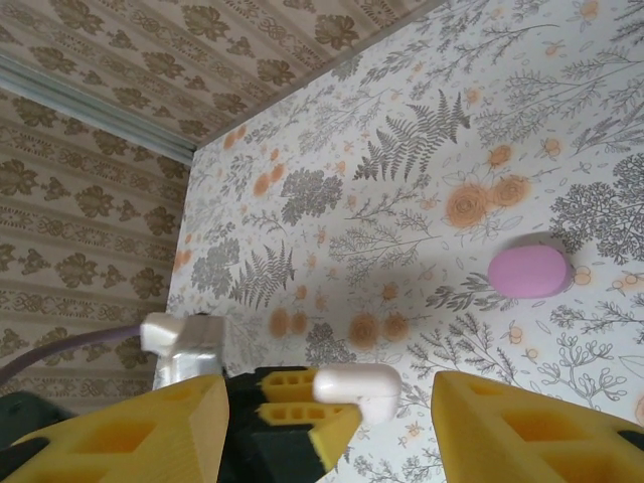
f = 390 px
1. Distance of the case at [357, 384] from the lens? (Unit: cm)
It's roughly 25.6 centimeters from the lens.
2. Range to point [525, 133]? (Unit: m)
Point [525, 133] sits about 0.363 meters away.
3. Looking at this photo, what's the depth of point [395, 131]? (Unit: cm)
It's about 47.6 centimeters away.
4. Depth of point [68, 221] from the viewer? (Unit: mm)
It's 749 millimeters away.
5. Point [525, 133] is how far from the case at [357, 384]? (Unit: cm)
About 27.7 centimeters apart.
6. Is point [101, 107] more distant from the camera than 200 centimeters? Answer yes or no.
No.
